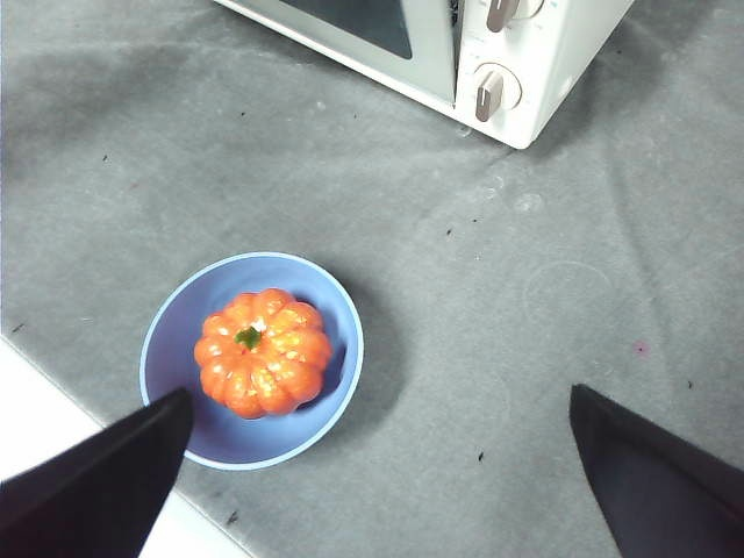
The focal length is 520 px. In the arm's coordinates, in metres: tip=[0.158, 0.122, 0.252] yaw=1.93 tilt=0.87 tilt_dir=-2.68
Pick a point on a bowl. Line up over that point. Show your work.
Bowl: at (338, 305)
Where the gripper would land: (421, 500)
Error right in the picture ≈ -0.049 m
Error up in the picture ≈ 0.114 m
Picture right, in the arm's axes = (cos(yaw), sin(yaw)) = (cos(1.93), sin(1.93)) = (-0.352, 0.936)
Picture up, in the arm's axes = (-sin(yaw), cos(yaw)) = (-0.936, -0.352)
Move = error right × picture right + error up × picture up = -0.049 × (-0.352, 0.936) + 0.114 × (-0.936, -0.352) = (-0.089, -0.086) m
New position = tip + move = (0.158, 0.122) + (-0.089, -0.086) = (0.069, 0.036) m
Length of the move = √((-0.089)² + (-0.086)²) = 0.124 m
Lined up before moving (within 0.02 m)? 0.124 ≥ 0.02, so no
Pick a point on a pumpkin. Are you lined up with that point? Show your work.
Pumpkin: at (264, 352)
Where the gripper would land: (421, 500)
Error right in the picture ≈ -0.089 m
Error up in the picture ≈ 0.075 m
Picture right, in the arm's axes = (cos(yaw), sin(yaw)) = (cos(1.93), sin(1.93)) = (-0.352, 0.936)
Picture up, in the arm's axes = (-sin(yaw), cos(yaw)) = (-0.936, -0.352)
Move = error right × picture right + error up × picture up = -0.089 × (-0.352, 0.936) + 0.075 × (-0.936, -0.352) = (-0.039, -0.110) m
New position = tip + move = (0.158, 0.122) + (-0.039, -0.110) = (0.119, 0.012) m
Length of the move = √((-0.039)² + (-0.110)²) = 0.117 m
Lined up (within 0.02 m)? 0.117 ≥ 0.02, so no
